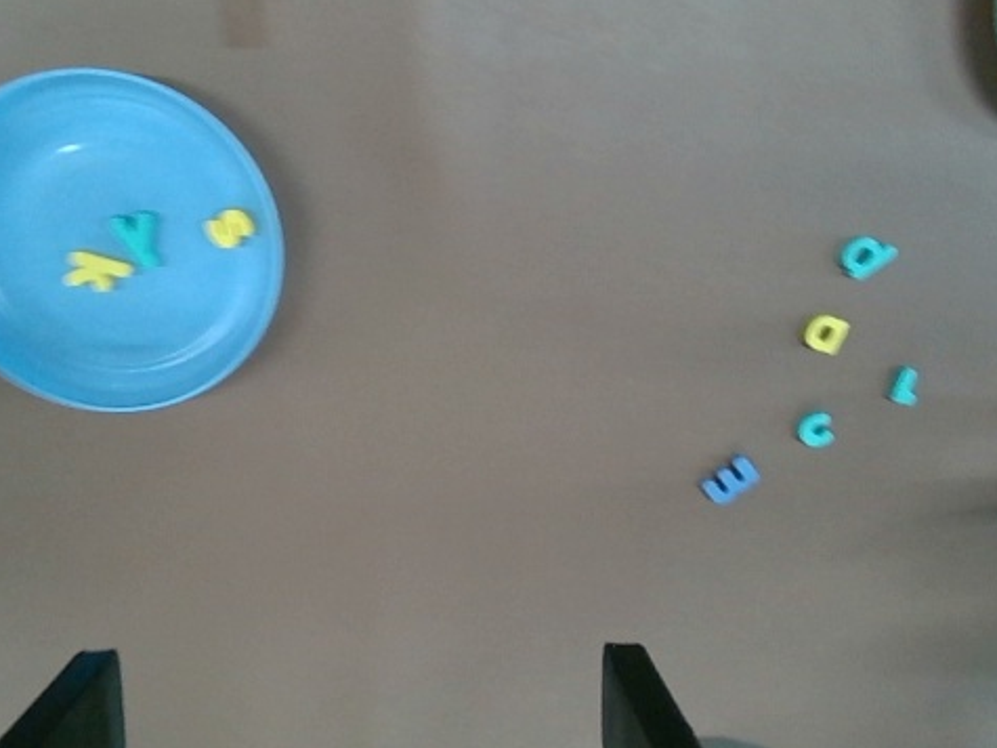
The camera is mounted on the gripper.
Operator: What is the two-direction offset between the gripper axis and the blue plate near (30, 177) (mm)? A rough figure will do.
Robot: left by 211, up by 136
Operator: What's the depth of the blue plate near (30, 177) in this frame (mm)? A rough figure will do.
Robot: 460
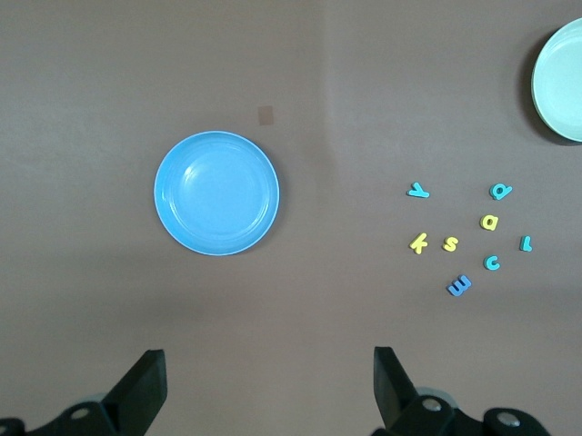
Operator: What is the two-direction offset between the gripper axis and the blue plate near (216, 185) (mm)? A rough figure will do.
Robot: left by 116, up by 85
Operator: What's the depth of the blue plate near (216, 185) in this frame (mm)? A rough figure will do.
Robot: 577
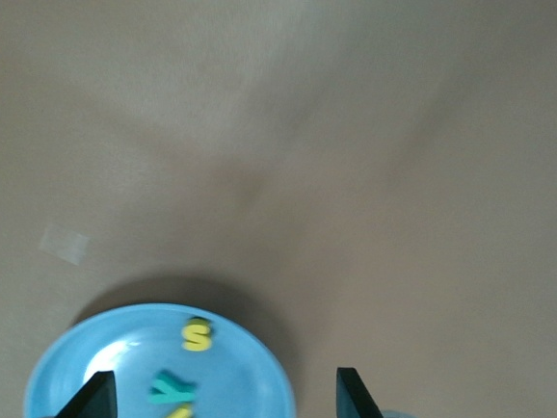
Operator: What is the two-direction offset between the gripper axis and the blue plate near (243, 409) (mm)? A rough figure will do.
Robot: right by 3, down by 92
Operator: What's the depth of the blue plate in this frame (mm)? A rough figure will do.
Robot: 303
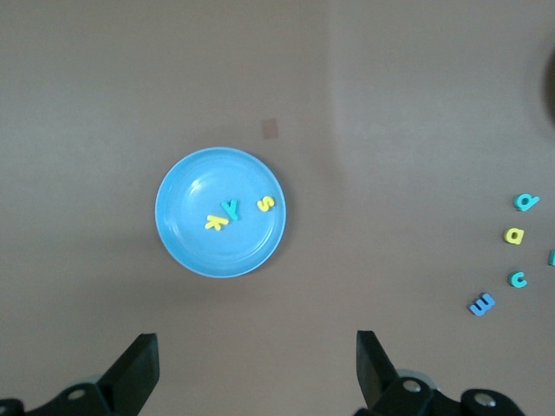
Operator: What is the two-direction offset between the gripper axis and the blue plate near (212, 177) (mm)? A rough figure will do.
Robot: left by 95, up by 84
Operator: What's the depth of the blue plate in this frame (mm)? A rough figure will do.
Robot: 521
